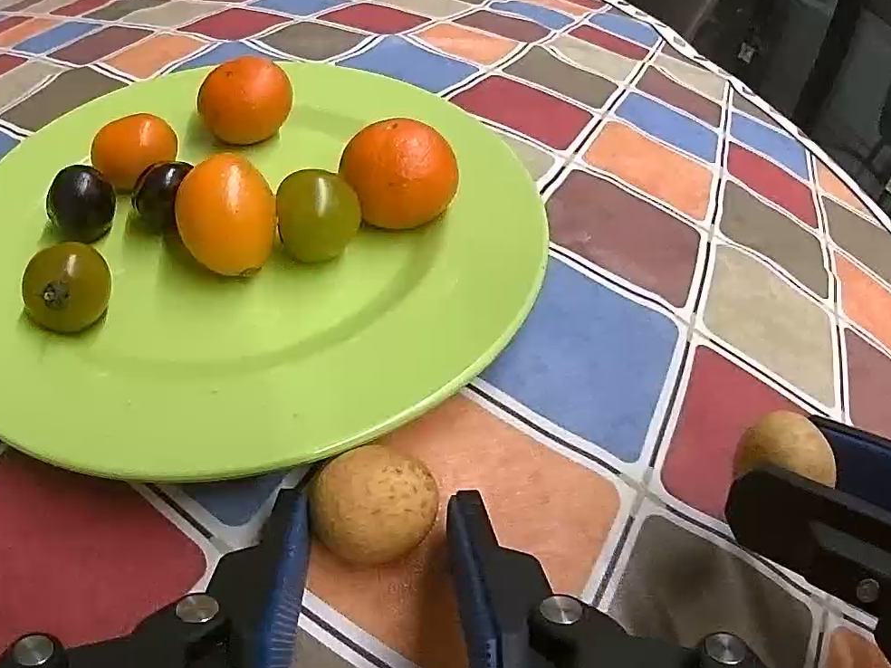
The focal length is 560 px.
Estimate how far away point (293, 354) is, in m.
0.149
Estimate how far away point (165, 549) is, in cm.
12.1
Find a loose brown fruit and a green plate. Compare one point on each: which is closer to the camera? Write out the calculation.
Loose brown fruit: pixel (373, 503), depth ≈ 11.1 cm
Green plate: pixel (294, 402), depth ≈ 13.1 cm
Depths: 11.1 < 13.1
Answer: loose brown fruit
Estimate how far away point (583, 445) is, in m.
0.147
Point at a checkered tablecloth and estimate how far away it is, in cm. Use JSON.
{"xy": [593, 348], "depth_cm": 17.0}
